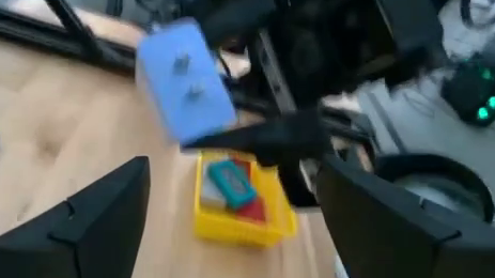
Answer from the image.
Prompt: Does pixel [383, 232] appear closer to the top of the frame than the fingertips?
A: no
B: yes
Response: A

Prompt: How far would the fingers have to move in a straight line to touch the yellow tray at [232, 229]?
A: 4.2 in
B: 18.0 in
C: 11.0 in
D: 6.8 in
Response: C

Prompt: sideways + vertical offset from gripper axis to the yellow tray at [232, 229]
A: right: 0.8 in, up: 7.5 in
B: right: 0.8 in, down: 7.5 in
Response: B

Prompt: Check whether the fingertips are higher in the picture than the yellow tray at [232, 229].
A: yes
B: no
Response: A

